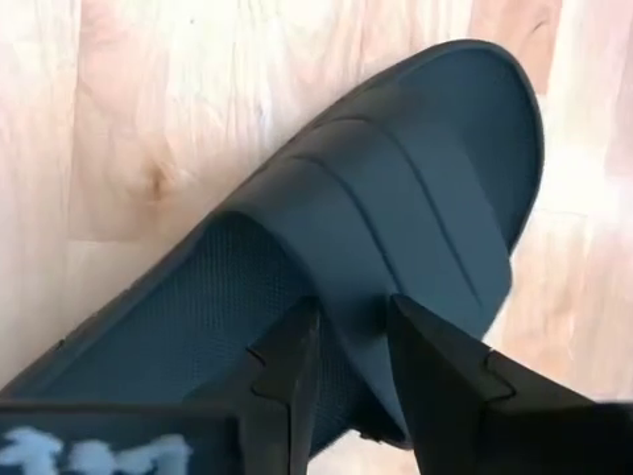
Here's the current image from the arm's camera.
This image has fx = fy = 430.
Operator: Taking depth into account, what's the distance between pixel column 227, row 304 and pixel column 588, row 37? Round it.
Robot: 21 cm
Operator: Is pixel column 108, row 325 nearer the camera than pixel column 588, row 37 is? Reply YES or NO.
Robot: YES
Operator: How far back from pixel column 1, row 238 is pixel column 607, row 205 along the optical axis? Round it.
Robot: 10 cm
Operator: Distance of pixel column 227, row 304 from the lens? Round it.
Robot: 14 cm
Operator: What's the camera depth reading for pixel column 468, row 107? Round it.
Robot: 17 cm
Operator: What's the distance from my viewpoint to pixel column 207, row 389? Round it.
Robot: 6 cm
